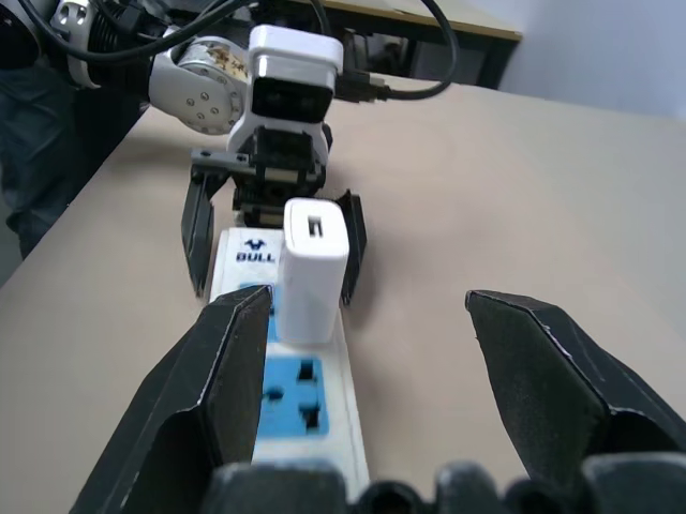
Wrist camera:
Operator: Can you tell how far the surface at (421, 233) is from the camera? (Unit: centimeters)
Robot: 31.0 centimeters
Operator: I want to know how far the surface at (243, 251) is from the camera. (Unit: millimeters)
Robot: 215 millimeters
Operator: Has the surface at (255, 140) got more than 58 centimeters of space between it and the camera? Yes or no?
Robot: no
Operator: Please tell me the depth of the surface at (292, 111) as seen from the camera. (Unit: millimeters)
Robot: 237 millimeters
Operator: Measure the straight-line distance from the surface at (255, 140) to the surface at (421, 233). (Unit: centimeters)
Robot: 13.7 centimeters
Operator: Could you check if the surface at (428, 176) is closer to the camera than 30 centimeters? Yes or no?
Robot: no
